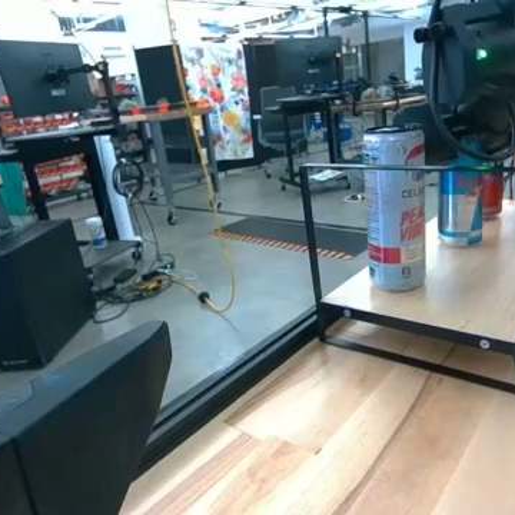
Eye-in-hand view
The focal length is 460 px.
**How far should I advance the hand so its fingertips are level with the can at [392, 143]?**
about 0.325 m

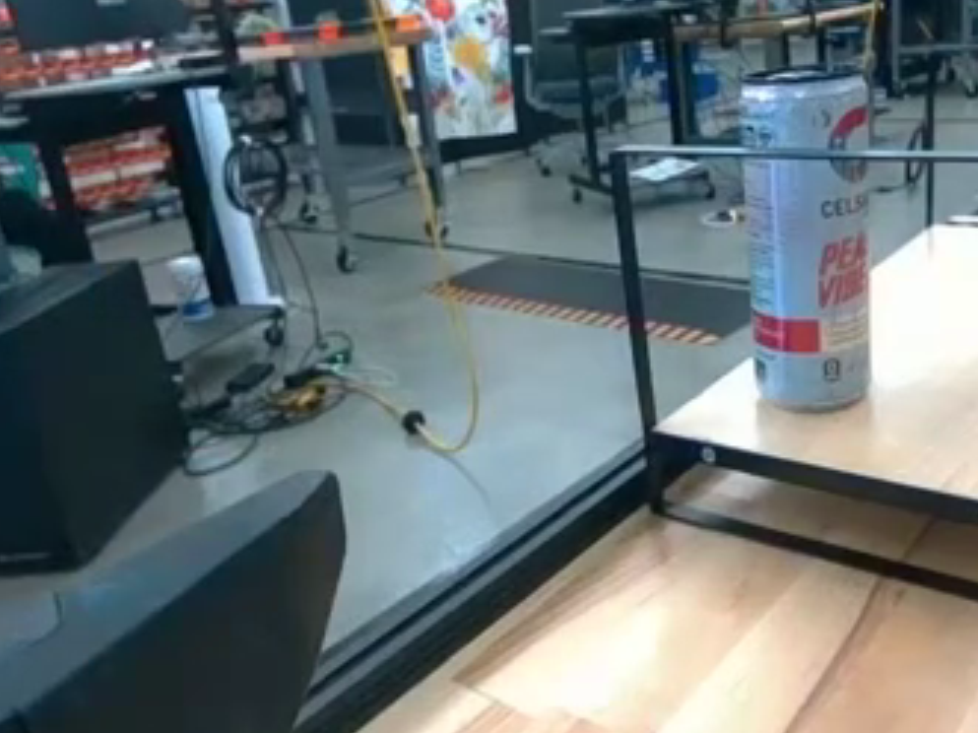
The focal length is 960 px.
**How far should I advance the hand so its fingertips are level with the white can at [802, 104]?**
about 0.324 m

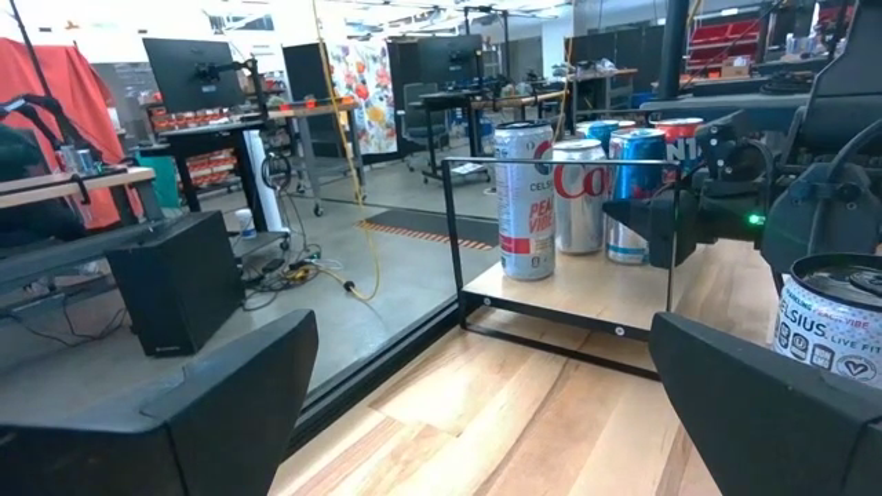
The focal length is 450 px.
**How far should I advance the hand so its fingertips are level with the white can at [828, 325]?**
about 0.082 m

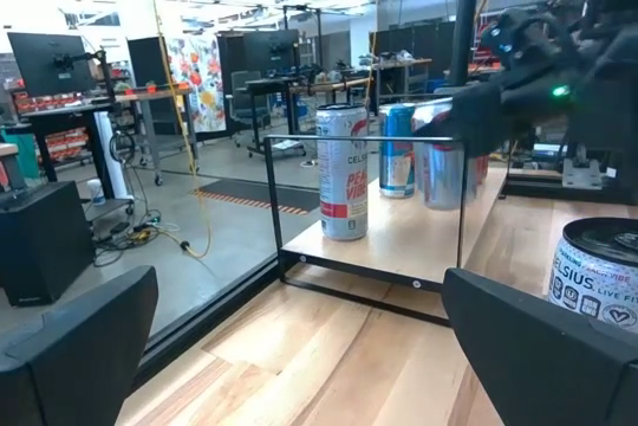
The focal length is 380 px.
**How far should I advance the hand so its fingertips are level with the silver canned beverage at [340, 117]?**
about 0.328 m

